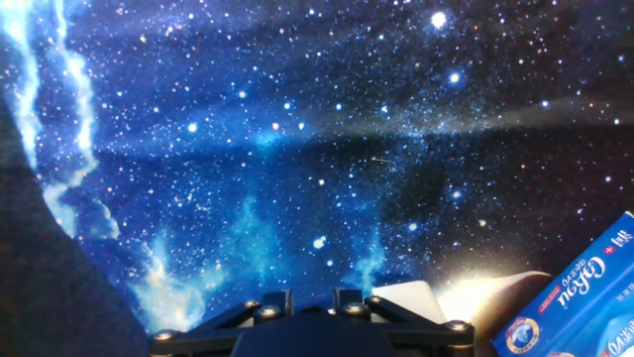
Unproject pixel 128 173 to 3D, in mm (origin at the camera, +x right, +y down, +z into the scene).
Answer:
(-120, 3, 302)

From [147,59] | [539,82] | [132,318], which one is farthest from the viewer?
[132,318]

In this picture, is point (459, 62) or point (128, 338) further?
point (128, 338)

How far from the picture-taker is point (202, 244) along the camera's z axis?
32.2 centimetres

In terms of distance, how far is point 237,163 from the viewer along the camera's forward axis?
305mm

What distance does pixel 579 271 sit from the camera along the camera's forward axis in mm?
335

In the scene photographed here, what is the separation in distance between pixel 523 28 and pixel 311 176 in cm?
15.8

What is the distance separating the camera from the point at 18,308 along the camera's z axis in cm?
33.0

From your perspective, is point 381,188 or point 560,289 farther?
point 560,289

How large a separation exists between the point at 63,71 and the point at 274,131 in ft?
0.413

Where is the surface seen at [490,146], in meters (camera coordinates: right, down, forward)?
(0.112, -0.015, 0.312)

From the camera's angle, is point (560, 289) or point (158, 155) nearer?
point (158, 155)

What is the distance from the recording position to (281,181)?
0.312 metres

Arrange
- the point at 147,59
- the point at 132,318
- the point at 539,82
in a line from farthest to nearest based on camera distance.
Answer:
the point at 132,318
the point at 539,82
the point at 147,59

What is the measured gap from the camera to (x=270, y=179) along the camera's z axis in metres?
0.311

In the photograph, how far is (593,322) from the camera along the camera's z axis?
318 mm

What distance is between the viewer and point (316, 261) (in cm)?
33.2

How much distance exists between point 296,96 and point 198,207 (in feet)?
0.322

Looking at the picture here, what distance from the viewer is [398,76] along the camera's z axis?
295 millimetres

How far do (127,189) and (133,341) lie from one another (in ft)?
0.377

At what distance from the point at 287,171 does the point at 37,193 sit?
15.7 centimetres

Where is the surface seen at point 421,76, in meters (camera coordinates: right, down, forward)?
(0.063, -0.057, 0.296)

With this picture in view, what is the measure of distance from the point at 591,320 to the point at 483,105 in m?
0.160
